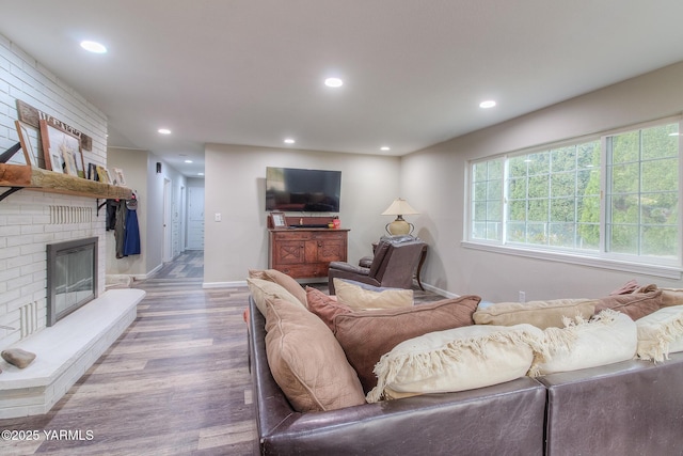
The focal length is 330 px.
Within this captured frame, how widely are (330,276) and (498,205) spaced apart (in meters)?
2.26

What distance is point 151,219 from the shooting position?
19.3ft

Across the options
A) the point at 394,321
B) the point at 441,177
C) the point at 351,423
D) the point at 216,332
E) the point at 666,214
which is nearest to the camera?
the point at 351,423

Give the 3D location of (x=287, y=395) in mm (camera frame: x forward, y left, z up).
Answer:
(866, 142, -441)

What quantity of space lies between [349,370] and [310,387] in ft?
0.55

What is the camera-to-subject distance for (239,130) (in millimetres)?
4285

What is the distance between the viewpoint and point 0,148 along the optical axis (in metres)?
2.09

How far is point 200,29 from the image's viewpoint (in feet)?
6.48

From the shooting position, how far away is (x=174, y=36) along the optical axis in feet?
6.75

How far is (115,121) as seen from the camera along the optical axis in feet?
12.8

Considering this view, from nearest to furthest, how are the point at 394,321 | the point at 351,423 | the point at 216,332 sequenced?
the point at 351,423 → the point at 394,321 → the point at 216,332

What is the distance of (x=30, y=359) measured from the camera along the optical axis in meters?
1.94

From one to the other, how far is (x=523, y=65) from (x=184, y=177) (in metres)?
9.12

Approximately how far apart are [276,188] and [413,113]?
2.57 meters

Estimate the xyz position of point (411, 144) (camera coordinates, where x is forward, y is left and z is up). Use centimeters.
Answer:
(503, -107, 127)

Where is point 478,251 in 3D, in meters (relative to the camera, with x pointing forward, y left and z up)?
(4.20, -1.75, -0.30)

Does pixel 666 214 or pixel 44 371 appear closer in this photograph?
pixel 44 371

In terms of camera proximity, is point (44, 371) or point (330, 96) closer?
point (44, 371)

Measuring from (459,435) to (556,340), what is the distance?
0.45 m

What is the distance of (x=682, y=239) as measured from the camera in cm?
235

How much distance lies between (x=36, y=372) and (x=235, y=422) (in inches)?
46.2

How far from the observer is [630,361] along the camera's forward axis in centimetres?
110
